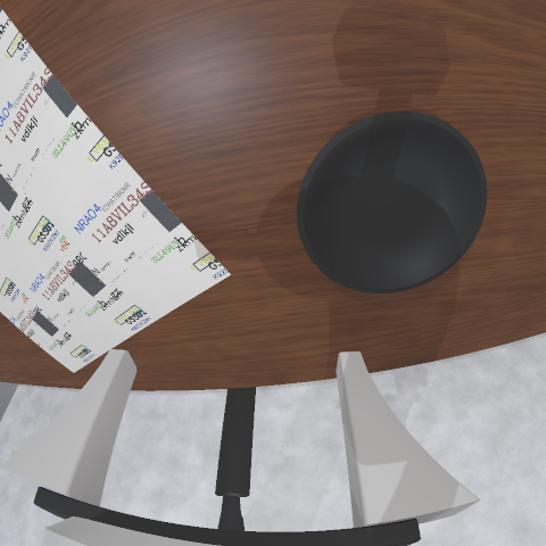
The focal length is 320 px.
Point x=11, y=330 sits 27 cm from the gripper's fingertips.
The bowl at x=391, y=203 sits 11 cm from the gripper's fingertips.
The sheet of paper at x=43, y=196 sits 15 cm from the gripper's fingertips.
